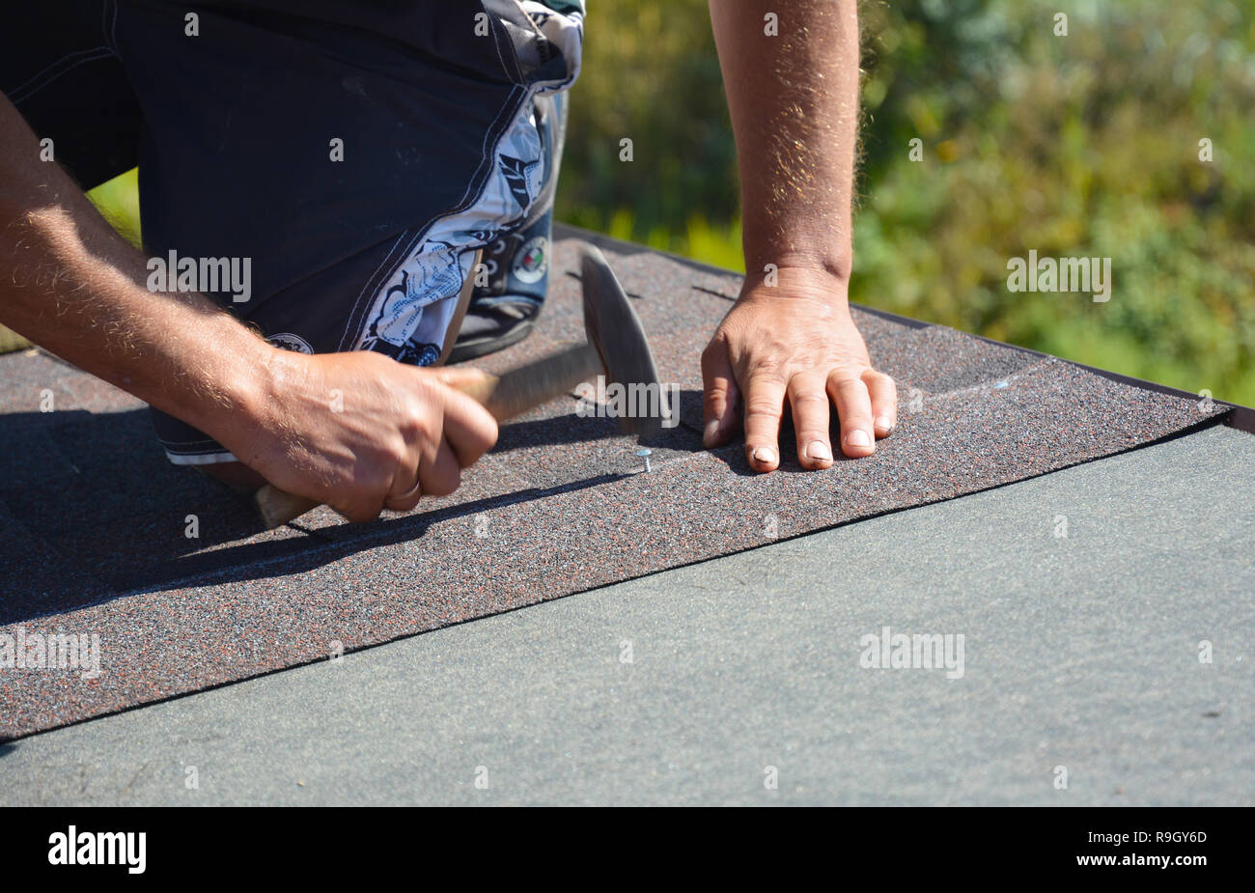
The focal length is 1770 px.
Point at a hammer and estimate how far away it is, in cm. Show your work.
Location: (547, 373)
Opposite edges: (262, 516), (641, 327)
Apparent span = √((641 − 262)² + (516 − 327)²) = 424 px
Actual span ≈ 25.4 cm
Distance = focal length × actual span / apparent span = 1770 × 25.4 / 424 = 106.0 cm
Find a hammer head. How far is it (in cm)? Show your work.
Location: (623, 348)
Opposite edges: (582, 244), (655, 435)
Apparent span = √((655 − 582)² + (435 − 244)²) = 204 px
Actual span ≈ 12.2 cm
Distance = focal length × actual span / apparent span = 1770 × 12.2 / 204 = 105.9 cm
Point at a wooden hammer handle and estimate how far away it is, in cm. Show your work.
Location: (488, 394)
Opposite edges: (262, 515), (598, 354)
Apparent span = √((598 − 262)² + (515 − 354)²) = 373 px
Actual span ≈ 22.2 cm
Distance = focal length × actual span / apparent span = 1770 × 22.2 / 373 = 105.3 cm
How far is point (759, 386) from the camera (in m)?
1.065
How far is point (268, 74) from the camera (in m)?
1.120
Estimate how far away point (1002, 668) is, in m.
0.852
